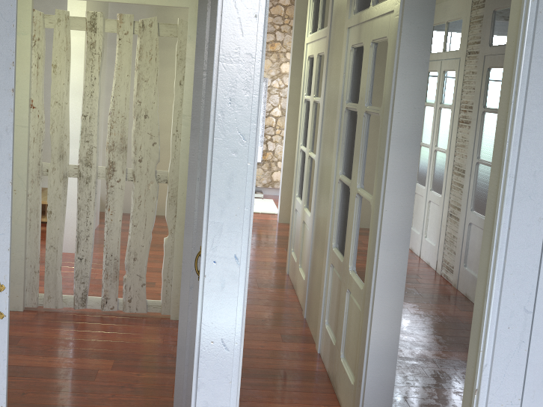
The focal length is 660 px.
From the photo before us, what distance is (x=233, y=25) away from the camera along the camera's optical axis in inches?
65.8

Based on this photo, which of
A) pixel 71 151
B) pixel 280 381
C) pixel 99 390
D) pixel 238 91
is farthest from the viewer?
pixel 71 151

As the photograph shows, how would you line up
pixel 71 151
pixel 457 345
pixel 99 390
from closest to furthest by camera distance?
pixel 99 390, pixel 457 345, pixel 71 151

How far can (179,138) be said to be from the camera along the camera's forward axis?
4.56 meters

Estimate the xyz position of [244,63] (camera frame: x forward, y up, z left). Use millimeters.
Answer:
(1692, 362, 68)

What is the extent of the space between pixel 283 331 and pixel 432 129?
3.23 m

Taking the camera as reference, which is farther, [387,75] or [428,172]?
[428,172]

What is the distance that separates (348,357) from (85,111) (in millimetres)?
2384

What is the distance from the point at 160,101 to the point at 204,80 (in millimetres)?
5240

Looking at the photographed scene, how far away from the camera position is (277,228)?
802 centimetres

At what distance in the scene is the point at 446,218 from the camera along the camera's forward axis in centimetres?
649

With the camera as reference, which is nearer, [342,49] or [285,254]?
[342,49]

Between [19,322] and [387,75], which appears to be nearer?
[387,75]

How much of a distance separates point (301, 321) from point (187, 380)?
1938mm

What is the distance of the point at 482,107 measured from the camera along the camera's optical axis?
18.9 feet

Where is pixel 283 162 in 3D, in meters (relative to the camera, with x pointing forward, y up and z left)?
(8.24, 0.51, -0.14)

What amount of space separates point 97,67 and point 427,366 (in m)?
2.93

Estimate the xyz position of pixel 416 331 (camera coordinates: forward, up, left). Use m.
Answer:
(4.96, -0.93, -1.06)

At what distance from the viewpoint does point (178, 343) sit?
121 inches

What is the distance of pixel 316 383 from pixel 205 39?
2.16 m

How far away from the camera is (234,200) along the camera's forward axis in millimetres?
1756

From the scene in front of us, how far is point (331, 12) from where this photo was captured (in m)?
4.63

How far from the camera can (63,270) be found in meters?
5.65
